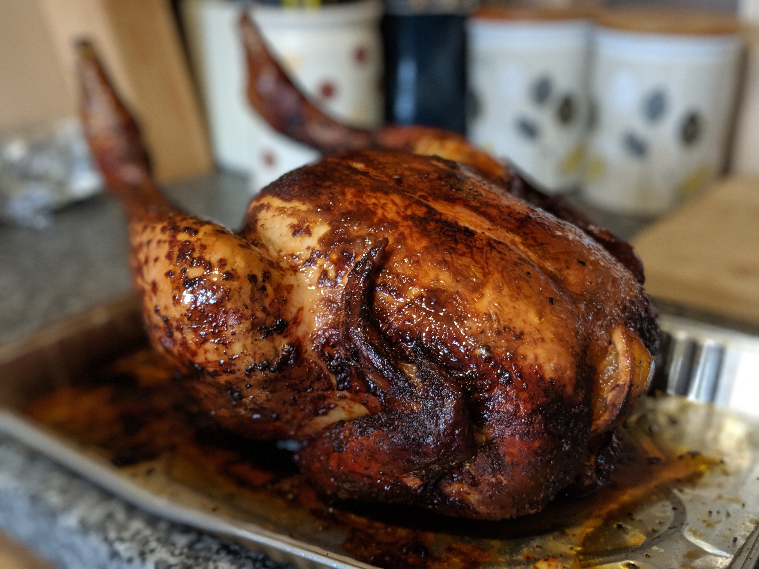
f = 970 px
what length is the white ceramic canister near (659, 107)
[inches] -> 6.0
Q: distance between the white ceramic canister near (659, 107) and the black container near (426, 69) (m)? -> 0.194
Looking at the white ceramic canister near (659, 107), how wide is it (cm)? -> 10.5
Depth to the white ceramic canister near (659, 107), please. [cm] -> 71.4
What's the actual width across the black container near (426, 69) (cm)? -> 6.5
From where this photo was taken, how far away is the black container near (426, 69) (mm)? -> 801
